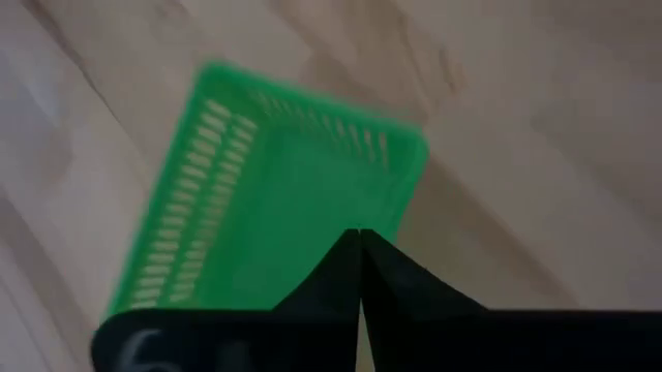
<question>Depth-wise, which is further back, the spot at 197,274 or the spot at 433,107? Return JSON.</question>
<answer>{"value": "spot at 197,274"}</answer>
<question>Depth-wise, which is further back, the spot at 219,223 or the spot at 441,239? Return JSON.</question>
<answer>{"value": "spot at 219,223"}</answer>
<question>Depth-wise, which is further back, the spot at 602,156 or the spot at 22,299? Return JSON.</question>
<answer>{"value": "spot at 22,299"}</answer>
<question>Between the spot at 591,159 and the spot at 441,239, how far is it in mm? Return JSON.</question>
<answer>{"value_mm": 80}</answer>
